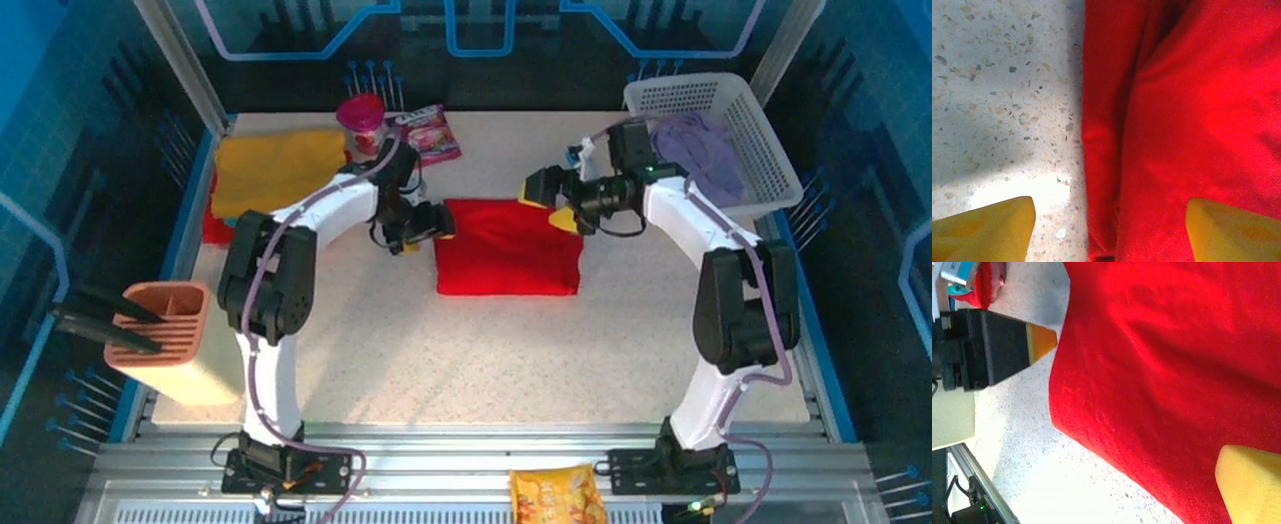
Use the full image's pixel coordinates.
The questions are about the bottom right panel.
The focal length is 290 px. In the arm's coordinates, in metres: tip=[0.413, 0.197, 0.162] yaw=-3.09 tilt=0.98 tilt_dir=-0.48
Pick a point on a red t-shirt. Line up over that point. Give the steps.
Red t-shirt: at (1185, 335)
Spot straight below the gripper: (1244, 405)
Gap right in the picture ~ -0.036 m
Gap up in the picture ~ 0.043 m
Picture right, in the arm's axes = (cos(yaw), sin(yaw)) = (cos(-3.09), sin(-3.09)) = (-0.999, -0.052)
Picture up, in the arm's axes = (-sin(yaw), cos(yaw)) = (0.052, -0.999)
Move = gap right * picture right + gap up * picture up = -0.036 * (-0.999, -0.052) + 0.043 * (0.052, -0.999) = (0.038, -0.041) m
New position = tip + move = (0.413, 0.197) + (0.038, -0.041) = (0.451, 0.156) m
Distance to move = sqrt(0.038**2 + (-0.041)**2) = 0.056 m
Lined up before moving (within 0.02 m)? 0.056 >= 0.02, so no
